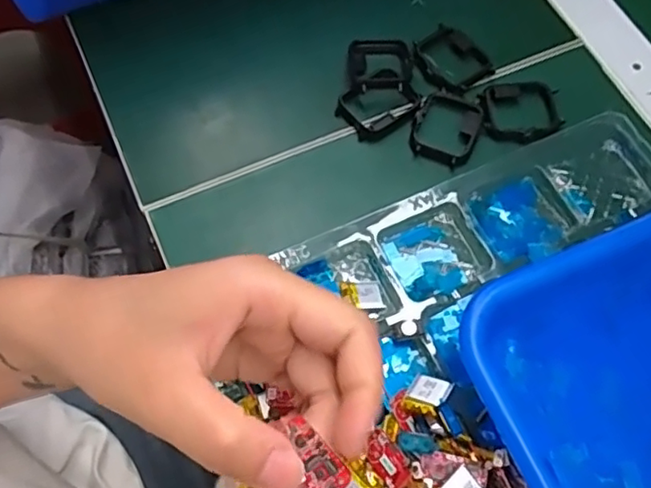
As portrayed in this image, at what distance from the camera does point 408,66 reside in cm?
36.6

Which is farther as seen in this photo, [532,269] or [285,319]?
[532,269]

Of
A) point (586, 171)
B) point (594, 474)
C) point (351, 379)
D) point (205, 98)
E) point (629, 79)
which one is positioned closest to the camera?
point (351, 379)

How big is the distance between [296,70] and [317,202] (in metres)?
0.16

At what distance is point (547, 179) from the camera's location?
0.34m

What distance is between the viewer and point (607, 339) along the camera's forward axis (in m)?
0.28

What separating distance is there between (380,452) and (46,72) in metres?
1.30

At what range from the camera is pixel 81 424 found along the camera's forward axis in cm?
40.6

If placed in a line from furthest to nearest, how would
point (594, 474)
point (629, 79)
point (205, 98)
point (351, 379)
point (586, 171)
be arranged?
point (205, 98), point (629, 79), point (586, 171), point (594, 474), point (351, 379)

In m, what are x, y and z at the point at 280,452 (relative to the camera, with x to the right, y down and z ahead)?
(-0.013, 0.060, 0.170)

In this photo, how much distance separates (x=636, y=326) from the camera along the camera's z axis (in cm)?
28.0

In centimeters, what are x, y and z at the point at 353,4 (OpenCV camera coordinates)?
(2.0, -17.6, 45.4)

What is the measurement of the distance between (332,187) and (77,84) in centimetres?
116.2

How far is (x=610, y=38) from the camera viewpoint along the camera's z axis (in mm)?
393

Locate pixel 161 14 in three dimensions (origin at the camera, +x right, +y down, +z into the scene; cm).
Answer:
(-11.2, -15.7, 41.8)

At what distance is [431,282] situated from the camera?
32.0cm

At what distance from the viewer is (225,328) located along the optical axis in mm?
189

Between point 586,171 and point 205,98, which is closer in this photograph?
point 586,171

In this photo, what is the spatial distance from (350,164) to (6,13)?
80.5 cm

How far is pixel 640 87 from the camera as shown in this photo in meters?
0.38

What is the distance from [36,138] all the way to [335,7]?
54.0 cm

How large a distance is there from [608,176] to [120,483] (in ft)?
1.18
